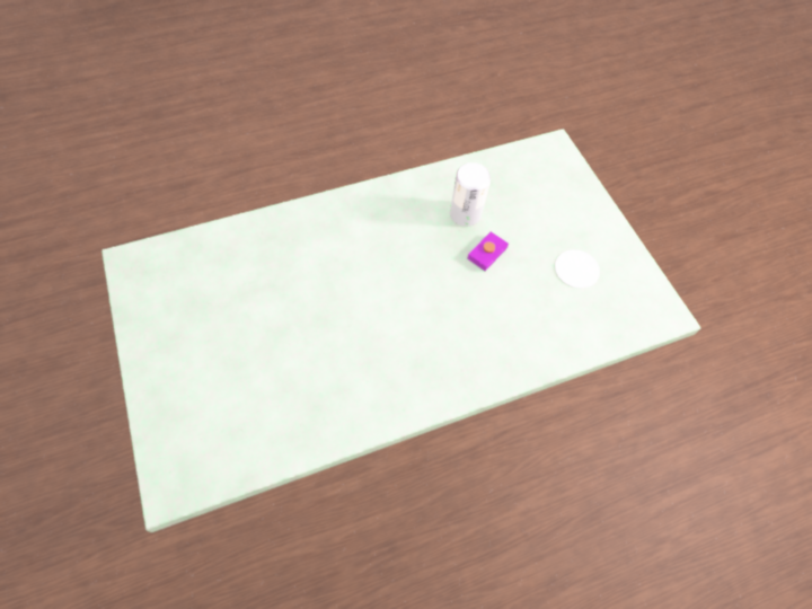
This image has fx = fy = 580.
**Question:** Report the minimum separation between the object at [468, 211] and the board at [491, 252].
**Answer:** Approx. 3.8 centimetres.

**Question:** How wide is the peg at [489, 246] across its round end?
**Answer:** Approx. 2.3 centimetres.

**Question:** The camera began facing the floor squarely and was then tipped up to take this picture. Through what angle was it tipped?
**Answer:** Approx. 29 degrees.

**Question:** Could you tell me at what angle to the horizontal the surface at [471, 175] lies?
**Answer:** Approx. 0 degrees.

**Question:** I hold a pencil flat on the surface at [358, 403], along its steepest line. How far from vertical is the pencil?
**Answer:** Approx. 90 degrees.

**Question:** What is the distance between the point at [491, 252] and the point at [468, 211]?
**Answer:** Approx. 9.2 centimetres.

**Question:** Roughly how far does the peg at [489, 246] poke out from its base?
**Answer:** Approx. 0.7 centimetres.

